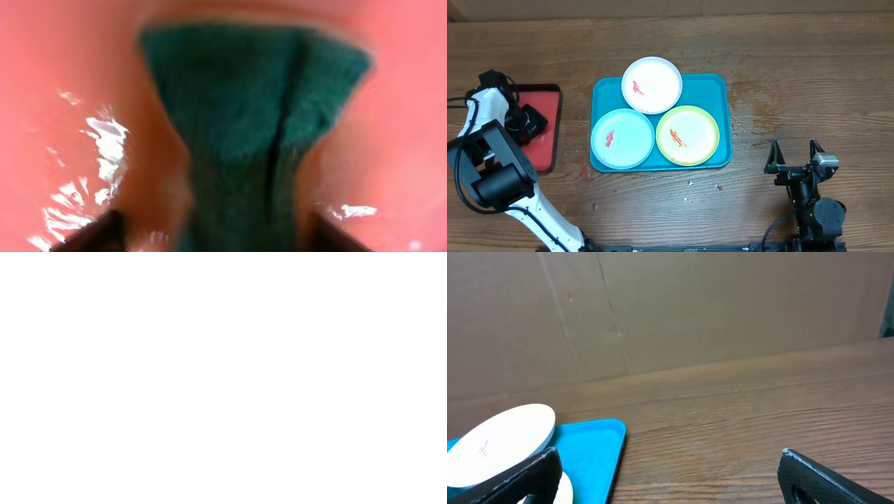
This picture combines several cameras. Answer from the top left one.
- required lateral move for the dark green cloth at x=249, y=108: right
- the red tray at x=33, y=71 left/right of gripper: left
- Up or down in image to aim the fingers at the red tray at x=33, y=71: up
